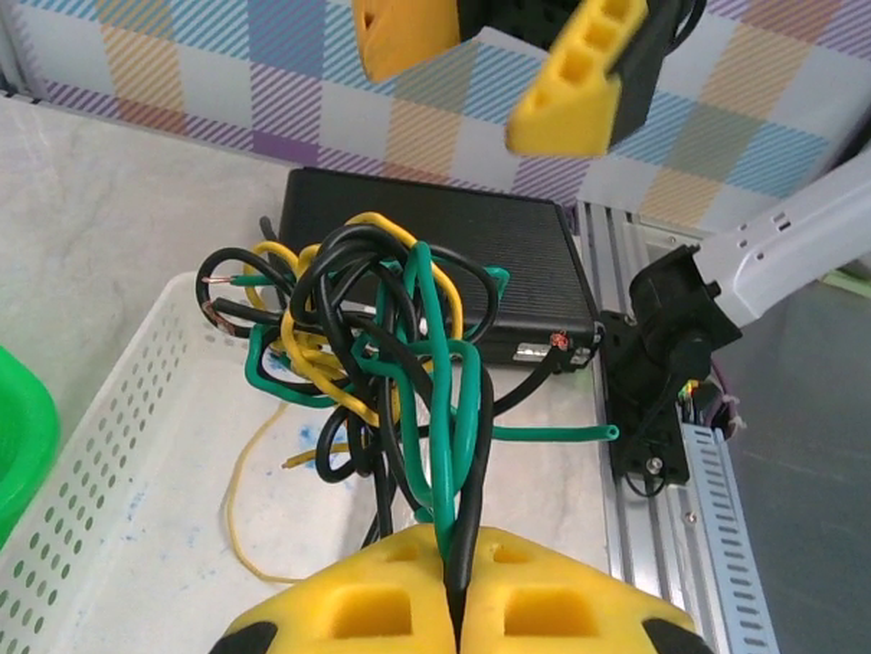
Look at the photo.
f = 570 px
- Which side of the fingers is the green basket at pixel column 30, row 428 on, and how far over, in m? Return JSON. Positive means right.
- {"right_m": -0.236}
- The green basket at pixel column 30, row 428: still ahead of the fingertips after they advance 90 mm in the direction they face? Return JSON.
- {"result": true}
